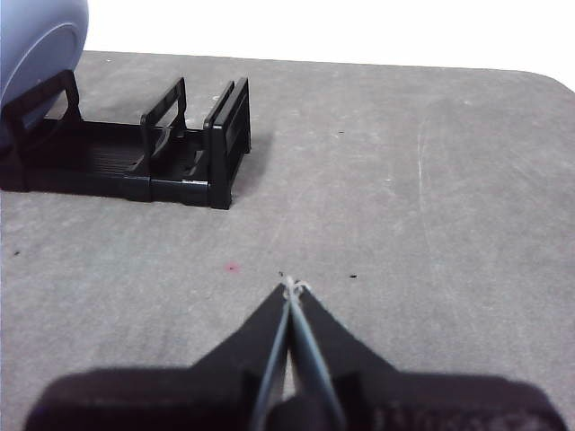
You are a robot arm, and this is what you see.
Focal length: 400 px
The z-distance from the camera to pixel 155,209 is 35cm.
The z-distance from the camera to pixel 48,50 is 35cm.
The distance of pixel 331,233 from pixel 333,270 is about 4cm.
